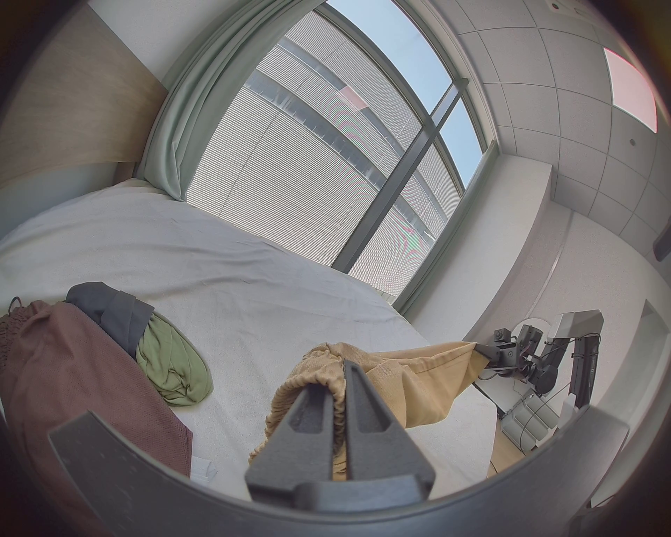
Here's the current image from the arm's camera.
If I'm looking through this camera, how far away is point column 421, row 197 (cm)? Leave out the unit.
166.3
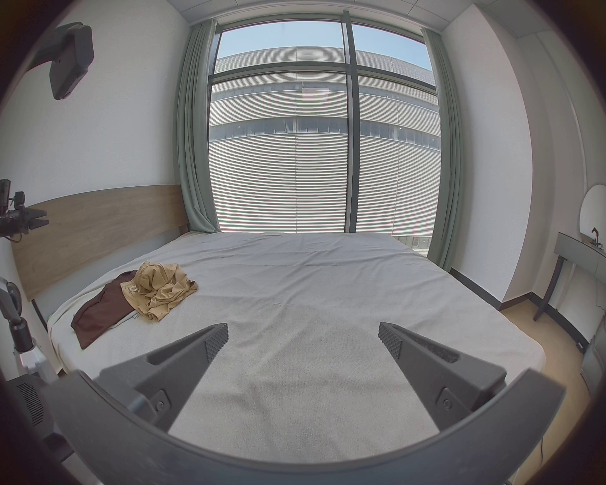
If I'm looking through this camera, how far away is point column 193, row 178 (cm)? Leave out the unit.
124.8
